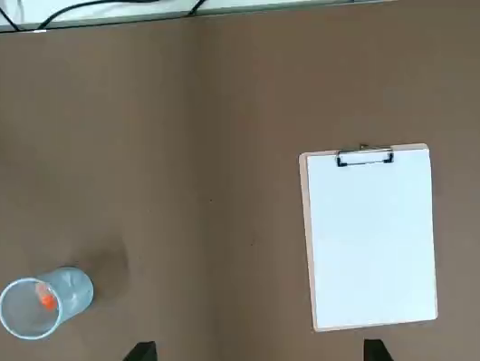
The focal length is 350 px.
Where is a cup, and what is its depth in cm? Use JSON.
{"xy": [34, 304], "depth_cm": 54.2}
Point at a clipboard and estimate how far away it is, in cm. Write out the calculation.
Location: (367, 195)
Endpoints: (363, 145), (378, 325)
Apparent span = √((378 - 363)² + (325 - 145)²) = 181 px
Actual span ≈ 31.2 cm
Distance from the camera = focal length · actual span / apparent span = 350 · 31.2 / 181 = 60.3 cm
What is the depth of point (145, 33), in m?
0.575
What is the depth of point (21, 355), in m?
0.598
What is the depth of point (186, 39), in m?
0.577
